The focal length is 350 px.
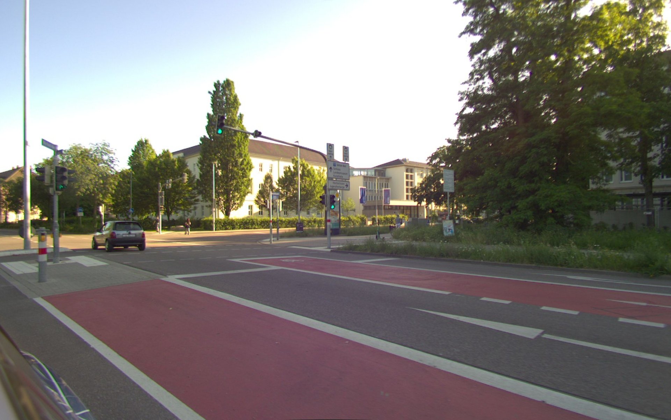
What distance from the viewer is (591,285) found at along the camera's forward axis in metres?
8.10

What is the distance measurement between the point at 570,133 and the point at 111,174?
4735 centimetres

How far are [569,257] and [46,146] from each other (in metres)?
17.0

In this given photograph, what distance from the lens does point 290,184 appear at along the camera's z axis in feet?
188

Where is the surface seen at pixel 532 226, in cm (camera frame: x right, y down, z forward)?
(1087, 95, 1874)

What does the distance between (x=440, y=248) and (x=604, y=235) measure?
713 centimetres

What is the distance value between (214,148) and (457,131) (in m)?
36.2

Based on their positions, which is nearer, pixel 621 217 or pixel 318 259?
pixel 318 259

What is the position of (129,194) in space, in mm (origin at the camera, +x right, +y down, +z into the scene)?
(-29526, -2089, 51272)

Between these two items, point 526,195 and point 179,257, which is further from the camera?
point 526,195

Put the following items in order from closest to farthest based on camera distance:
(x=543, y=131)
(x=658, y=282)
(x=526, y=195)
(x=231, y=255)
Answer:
(x=658, y=282) < (x=231, y=255) < (x=543, y=131) < (x=526, y=195)

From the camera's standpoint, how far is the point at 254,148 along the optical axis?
2738 inches

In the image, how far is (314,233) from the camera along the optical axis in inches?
1282

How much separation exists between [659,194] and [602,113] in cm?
2301

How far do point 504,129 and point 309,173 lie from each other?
4149 cm

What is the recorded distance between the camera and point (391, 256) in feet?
50.3

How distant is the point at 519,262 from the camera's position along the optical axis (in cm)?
1198

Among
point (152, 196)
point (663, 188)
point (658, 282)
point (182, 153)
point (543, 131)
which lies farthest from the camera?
point (182, 153)

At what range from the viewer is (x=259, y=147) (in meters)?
71.4

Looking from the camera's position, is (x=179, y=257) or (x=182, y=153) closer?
(x=179, y=257)

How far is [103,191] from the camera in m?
42.1

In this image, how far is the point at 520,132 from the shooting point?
18.6m

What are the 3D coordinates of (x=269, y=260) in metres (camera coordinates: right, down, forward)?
(-2.21, 1.85, 12.73)
